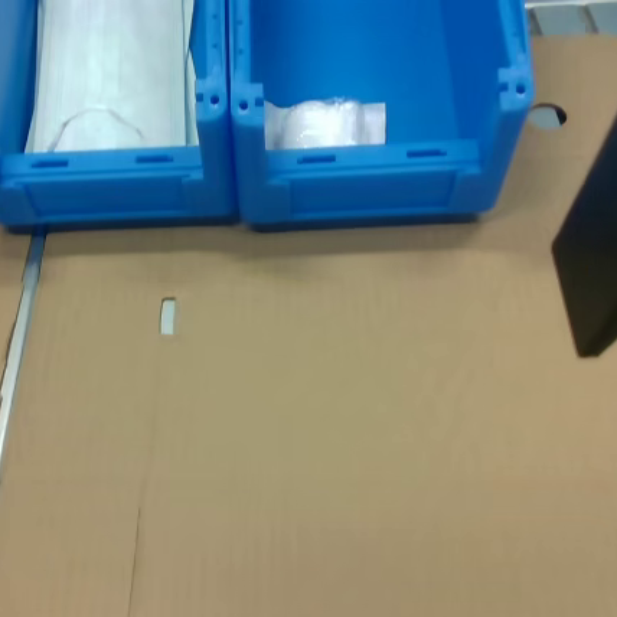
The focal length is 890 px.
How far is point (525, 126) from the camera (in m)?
0.586
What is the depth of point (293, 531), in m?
0.429
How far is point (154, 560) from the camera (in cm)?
42.5
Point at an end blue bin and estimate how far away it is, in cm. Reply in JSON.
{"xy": [449, 68], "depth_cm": 59.2}
